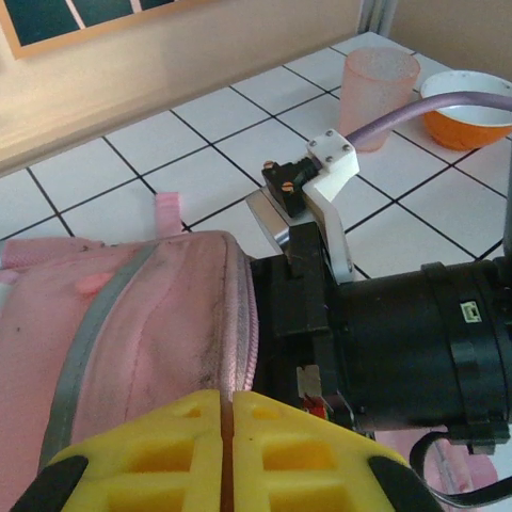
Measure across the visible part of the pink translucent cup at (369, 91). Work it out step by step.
Real size ~ 7.0 cm
Endpoints: (343, 88), (409, 96)
Apparent size = sqrt((409 - 343)**2 + (96 - 88)**2) = 66 px
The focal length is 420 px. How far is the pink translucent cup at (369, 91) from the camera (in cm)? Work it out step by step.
Depth = focal length * real size / apparent size = 420 * 7.0 / 66 = 44.5 cm
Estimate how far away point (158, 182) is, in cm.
47.6
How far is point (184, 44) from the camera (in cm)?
56.1
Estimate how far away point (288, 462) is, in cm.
7.1
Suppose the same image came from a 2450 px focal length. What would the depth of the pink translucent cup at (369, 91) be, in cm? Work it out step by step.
Depth = focal length * real size / apparent size = 2450 * 7.0 / 66 = 259.8 cm
